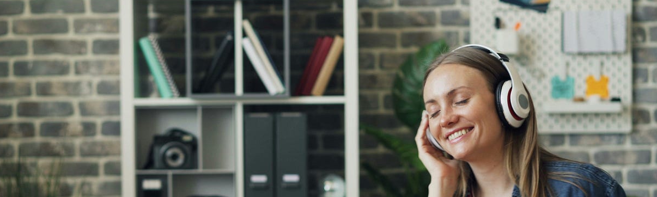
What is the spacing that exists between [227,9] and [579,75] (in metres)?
1.63

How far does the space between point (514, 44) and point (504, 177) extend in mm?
1533

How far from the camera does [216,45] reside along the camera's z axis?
3071 millimetres

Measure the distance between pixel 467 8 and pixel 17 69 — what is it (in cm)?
207

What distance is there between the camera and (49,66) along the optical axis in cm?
306

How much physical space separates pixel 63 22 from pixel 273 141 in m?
1.18

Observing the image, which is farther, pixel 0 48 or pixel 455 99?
pixel 0 48

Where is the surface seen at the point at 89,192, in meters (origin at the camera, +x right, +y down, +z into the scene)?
(-1.10, 0.43, 3.08)

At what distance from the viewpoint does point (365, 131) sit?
2727 millimetres

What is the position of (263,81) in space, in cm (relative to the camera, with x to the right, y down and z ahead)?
(-26, -7, 264)

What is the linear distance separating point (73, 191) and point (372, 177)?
138cm

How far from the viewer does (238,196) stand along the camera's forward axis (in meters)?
2.66

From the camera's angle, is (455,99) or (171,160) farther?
(171,160)

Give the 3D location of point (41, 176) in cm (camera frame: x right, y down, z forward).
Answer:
(-131, 36, 308)

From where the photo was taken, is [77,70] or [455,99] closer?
[455,99]

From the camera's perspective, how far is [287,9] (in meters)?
2.64

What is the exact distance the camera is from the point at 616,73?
3017 millimetres

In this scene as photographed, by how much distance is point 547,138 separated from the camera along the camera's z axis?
3.05 m

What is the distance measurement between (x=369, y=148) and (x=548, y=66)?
2.92 feet

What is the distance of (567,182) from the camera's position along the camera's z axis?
4.61 feet

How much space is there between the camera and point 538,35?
3029 millimetres
